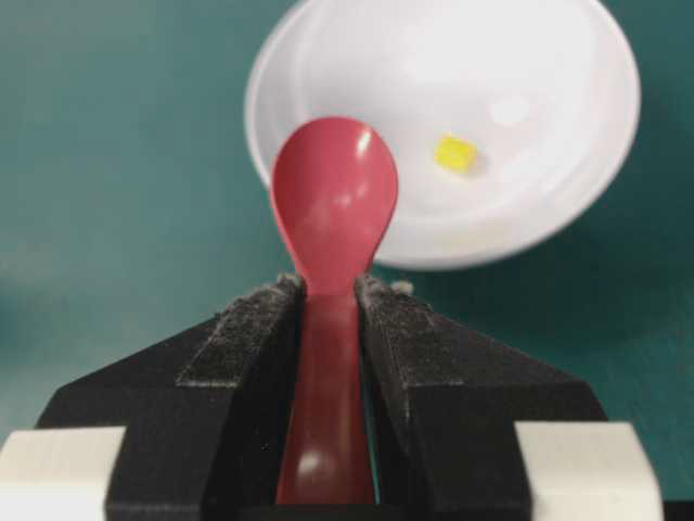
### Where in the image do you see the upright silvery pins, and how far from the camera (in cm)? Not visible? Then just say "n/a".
n/a

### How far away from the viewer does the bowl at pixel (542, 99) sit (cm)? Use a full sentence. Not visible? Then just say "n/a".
The depth of the bowl at pixel (542, 99) is 32.2 cm.

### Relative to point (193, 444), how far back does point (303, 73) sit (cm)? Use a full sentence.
The distance from the camera to point (303, 73) exceeds that to point (193, 444) by 24.0 cm.

